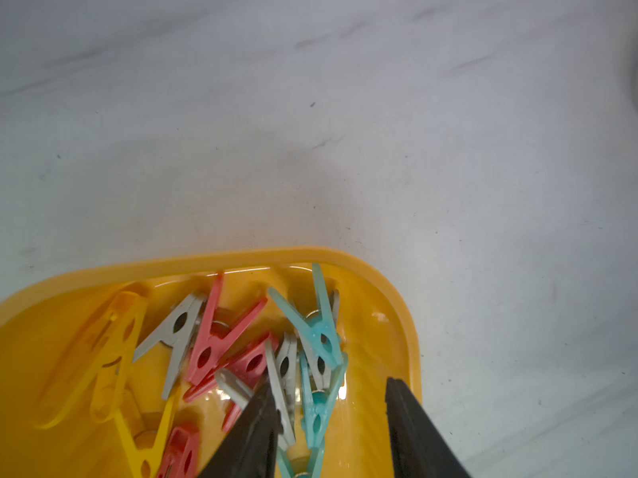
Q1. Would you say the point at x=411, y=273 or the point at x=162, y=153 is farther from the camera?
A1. It would be the point at x=411, y=273.

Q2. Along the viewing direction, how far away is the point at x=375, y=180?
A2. 162 millimetres from the camera.

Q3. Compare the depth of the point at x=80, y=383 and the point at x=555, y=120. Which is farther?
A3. The point at x=555, y=120 is farther.

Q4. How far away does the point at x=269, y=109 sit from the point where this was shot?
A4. The point at x=269, y=109 sits about 146 millimetres away.

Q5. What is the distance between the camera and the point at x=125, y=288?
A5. It's 140 millimetres away.

